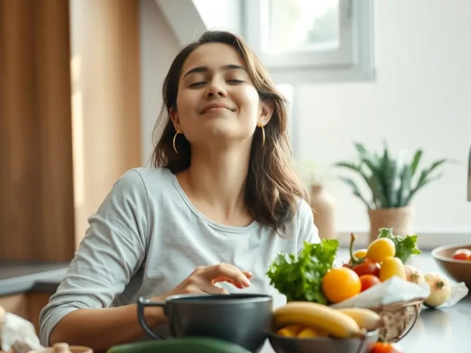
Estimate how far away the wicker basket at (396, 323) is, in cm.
137.9
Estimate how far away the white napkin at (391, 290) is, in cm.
131.7
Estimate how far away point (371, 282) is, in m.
1.358
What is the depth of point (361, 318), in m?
1.249
